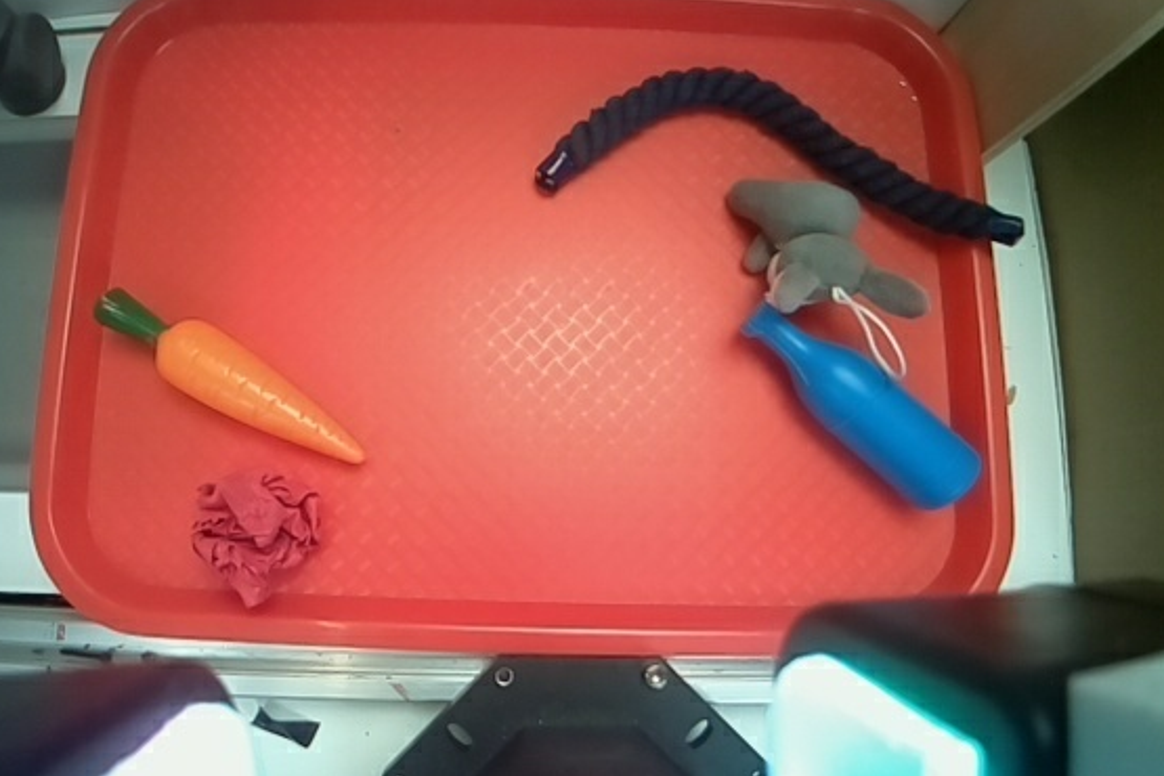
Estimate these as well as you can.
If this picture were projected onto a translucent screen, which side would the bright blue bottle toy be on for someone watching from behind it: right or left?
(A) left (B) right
(A) left
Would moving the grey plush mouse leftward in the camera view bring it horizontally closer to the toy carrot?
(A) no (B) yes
(B) yes
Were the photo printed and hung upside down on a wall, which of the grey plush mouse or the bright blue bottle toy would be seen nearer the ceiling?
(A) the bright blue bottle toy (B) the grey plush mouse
(A) the bright blue bottle toy
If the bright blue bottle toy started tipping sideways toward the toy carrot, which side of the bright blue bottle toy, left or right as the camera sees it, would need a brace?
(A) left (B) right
(A) left
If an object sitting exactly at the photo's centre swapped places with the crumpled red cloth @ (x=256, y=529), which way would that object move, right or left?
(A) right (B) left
(B) left
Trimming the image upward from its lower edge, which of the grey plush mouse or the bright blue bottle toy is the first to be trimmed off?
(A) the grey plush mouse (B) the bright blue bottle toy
(B) the bright blue bottle toy
